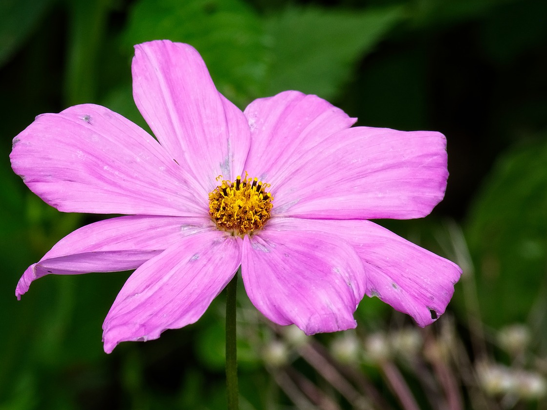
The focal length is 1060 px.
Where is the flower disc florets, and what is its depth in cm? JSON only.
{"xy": [240, 205], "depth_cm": 18.9}
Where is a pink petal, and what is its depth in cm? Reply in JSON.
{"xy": [102, 166], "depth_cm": 18.4}
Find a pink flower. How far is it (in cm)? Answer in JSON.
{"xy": [229, 212], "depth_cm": 19.0}
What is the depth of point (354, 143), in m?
0.19
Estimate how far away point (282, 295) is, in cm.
16.7
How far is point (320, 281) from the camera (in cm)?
16.9
